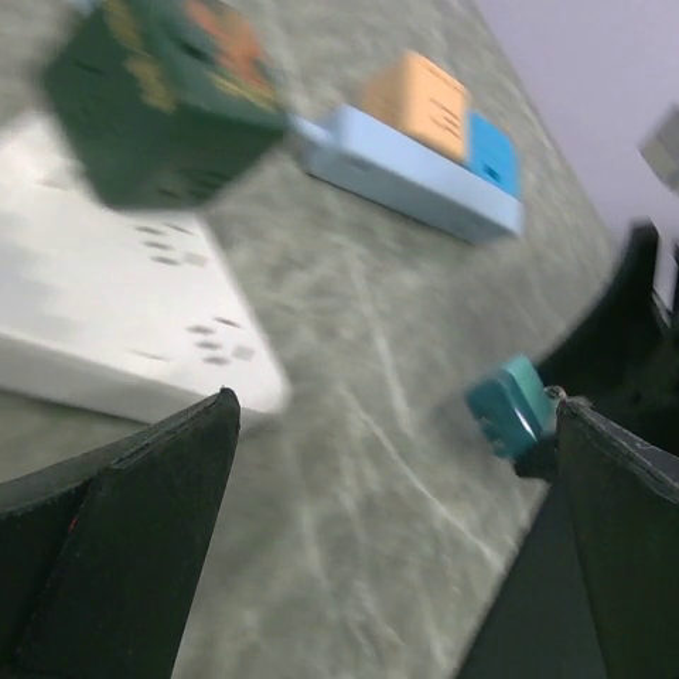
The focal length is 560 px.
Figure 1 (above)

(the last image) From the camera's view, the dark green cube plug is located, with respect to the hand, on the left.
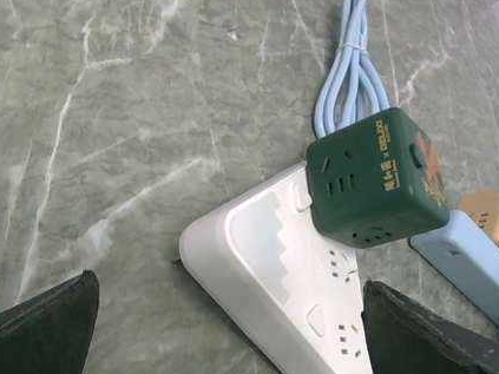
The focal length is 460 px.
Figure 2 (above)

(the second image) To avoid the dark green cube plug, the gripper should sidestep left.
